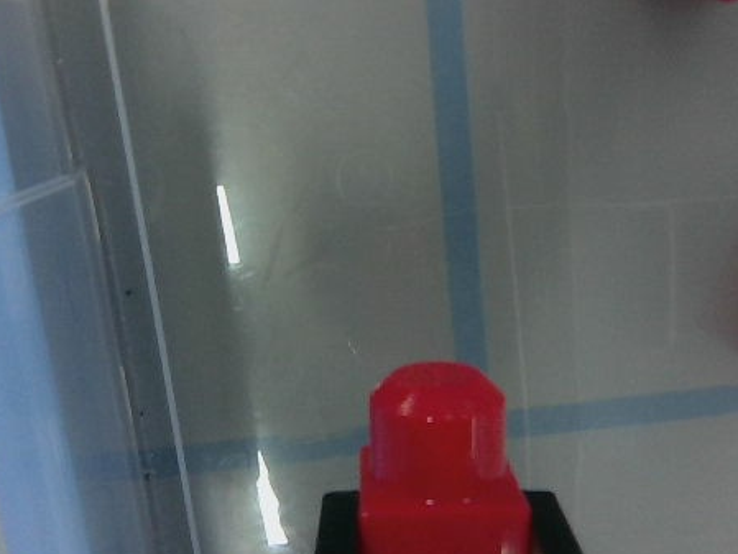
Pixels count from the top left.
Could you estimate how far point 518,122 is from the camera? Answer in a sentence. It's roughly 0.219 metres from the lens.
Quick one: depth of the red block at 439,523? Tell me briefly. Somewhere near 0.137 metres.
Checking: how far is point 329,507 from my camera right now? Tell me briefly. Around 0.151 metres.
